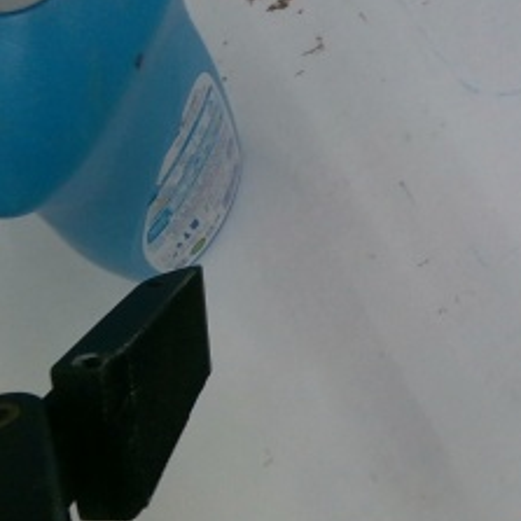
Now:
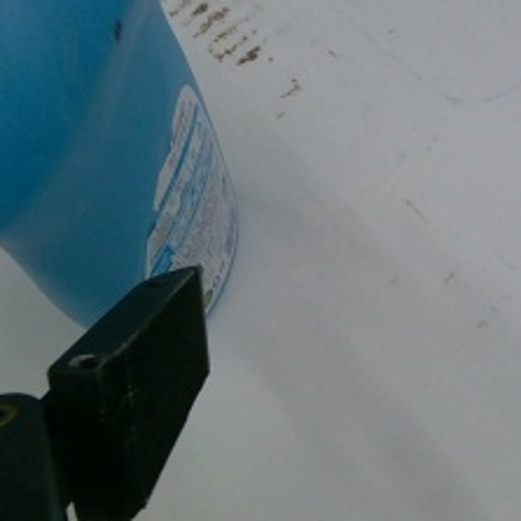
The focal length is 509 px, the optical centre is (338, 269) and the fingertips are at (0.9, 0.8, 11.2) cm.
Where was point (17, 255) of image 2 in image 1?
[43, 216]
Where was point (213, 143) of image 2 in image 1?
[224, 113]
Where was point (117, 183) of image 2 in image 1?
[126, 170]
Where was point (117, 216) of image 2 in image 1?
[123, 195]
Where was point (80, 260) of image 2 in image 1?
[87, 224]
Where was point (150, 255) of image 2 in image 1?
[149, 219]
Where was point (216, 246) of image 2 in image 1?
[213, 201]
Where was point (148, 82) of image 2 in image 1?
[163, 87]
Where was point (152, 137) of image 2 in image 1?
[161, 129]
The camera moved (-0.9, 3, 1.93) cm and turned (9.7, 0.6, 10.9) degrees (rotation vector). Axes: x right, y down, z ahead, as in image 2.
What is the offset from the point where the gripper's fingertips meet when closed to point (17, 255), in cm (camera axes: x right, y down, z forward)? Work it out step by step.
Same point in image 1: (43, 216)
Lens distortion: small
With the camera's turn undone = (43, 216) rotated by (-9.7, -0.6, -10.9) degrees = (38, 360)
Parallax in y = 360 - 255 = 105 px
Pixels from centre = 360 - 269 = 91 px
Depth = (focal length * move down - pixels from centre * move ahead) / parallax = (509 * 3 - 91 * 1.93) / 105 = (1527 - 175.63) / 105 = 1351.37 / 105 = 12.9 cm
Right of the camera = (x - centre x) * depth / focal length = (17 - 338) * 12.9 / 509 = -8.1 cm
Down from the camera = (y - centre y) * depth / focal length = (255 - 269) * 12.9 / 509 = -0.4 cm
From the fingertips = (right, down, depth) - fingertips = (-8.1, -0.4, 12.9) - (0.9, 0.8, 11.2) = (-9.0, -1.2, 1.7) cm
If I closed now, would that point be between the fingertips? no
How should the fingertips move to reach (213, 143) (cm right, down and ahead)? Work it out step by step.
Same point in image 1: (224, 113)
Lens distortion: small
With the camera's turn undone = (224, 113) rotated by (-9.7, -0.6, -10.9) degrees = (204, 226)
Parallax in y = 226 - 143 = 83 px
Pixels from centre = 226 - 269 = -43 px
Depth = (focal length * move down - pixels from centre * move ahead) / parallax = (509 * 3 - (-43) * 1.93) / 83 = (1527 - (-82.99)) / 83 = 1609.99 / 83 = 19.4 cm
Right of the camera = (x - centre x) * depth / focal length = (213 - 338) * 19.4 / 509 = -4.8 cm
Down from the camera = (y - centre y) * depth / focal length = (143 - 269) * 19.4 / 509 = -4.8 cm
From the fingertips = (right, down, depth) - fingertips = (-4.8, -4.8, 19.4) - (0.9, 0.8, 11.2) = (-5.7, -5.6, 8.2) cm
If I closed now, would that point be between the fingertips? no
